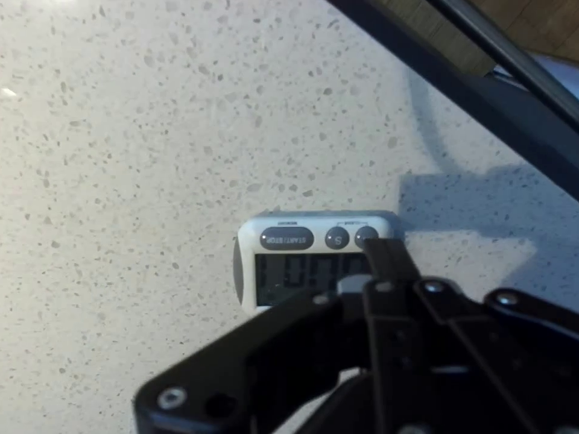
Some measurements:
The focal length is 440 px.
Does the point at column 161, row 289 appear closer to the camera than the point at column 361, row 67 in this picture? (yes/no)
=> No
Does the point at column 157, row 355 appear closer to the camera than the point at column 461, row 164 in this picture? (yes/no)
=> No
Does the point at column 218, row 344 appear closer to the camera than the point at column 47, row 47 in this picture? (yes/no)
=> Yes
How far does the point at column 332, row 91 lie from the point of view of this shot? No need to be exact. Spell it out.
=> Twenty centimetres
